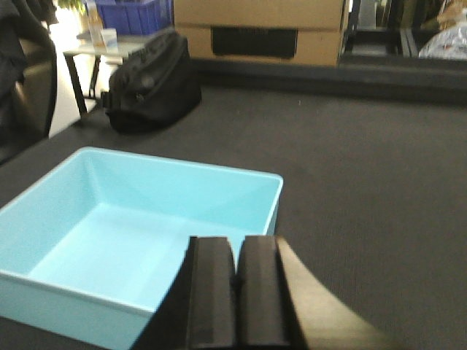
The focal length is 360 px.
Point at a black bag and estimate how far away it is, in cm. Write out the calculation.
Pixel: (149, 81)
Endpoints: (128, 58), (179, 119)
Size in the image = sqrt((179 - 128)**2 + (119 - 58)**2) = 80 px
True size ~ 18.6 cm
Distance = focal length * true size / size in the image = 360 * 18.6 / 80 = 83.7 cm
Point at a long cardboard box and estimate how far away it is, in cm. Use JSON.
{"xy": [259, 30], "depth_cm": 107.7}
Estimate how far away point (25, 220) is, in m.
0.479
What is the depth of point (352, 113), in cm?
90.1
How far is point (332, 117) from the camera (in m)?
0.882
